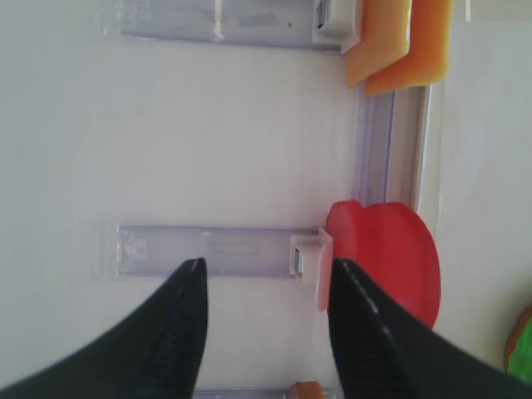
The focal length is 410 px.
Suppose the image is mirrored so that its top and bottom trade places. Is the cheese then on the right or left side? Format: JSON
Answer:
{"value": "right"}
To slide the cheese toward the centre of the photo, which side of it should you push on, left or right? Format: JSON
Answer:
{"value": "right"}
